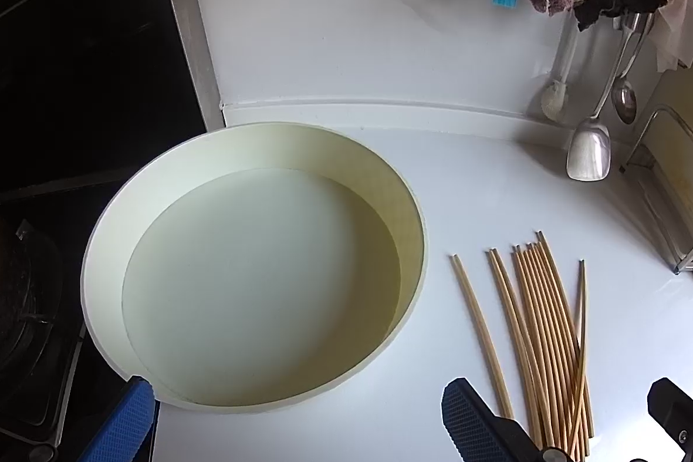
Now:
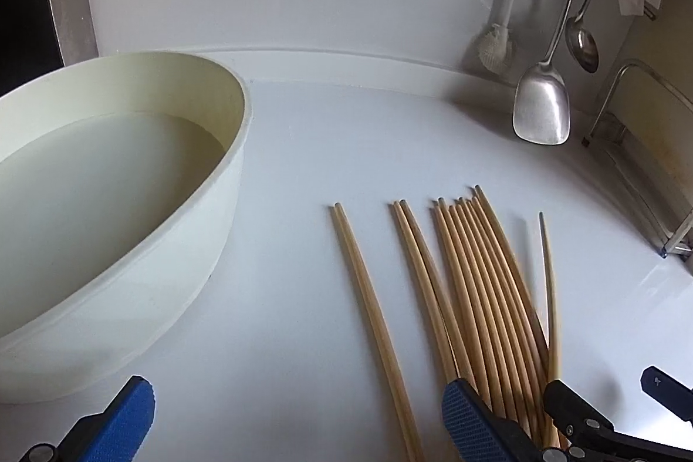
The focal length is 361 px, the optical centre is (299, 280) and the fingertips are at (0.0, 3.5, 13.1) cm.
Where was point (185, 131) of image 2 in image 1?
[338, 191]
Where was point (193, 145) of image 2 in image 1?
[350, 205]
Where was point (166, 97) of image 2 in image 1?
[317, 161]
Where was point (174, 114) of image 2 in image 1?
[324, 175]
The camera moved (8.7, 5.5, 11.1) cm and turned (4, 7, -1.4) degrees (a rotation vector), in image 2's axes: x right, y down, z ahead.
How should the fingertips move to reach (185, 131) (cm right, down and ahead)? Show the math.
In image 1: (338, 191)
Lens distortion: too large to triangulate
Depth by eye ≈ 25.1 cm
Right of the camera ≈ -8.8 cm
Down from the camera ≈ -11.4 cm
Offset = (right, down, depth) − fingertips = (-8.8, -11.4, 25.1) − (0.0, 3.5, 13.1) = (-8.8, -14.9, 12.0) cm
Would the fingertips close on that exact spot? no
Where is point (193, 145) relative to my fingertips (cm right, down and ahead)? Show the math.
In image 1: (350, 205)
Lens distortion: too large to triangulate
Depth by eye ≈ 23.9 cm
Right of the camera ≈ -7.6 cm
Down from the camera ≈ -9.6 cm
Offset = (right, down, depth) − fingertips = (-7.6, -9.6, 23.9) − (0.0, 3.5, 13.1) = (-7.6, -13.1, 10.8) cm
Would the fingertips close on that exact spot? no
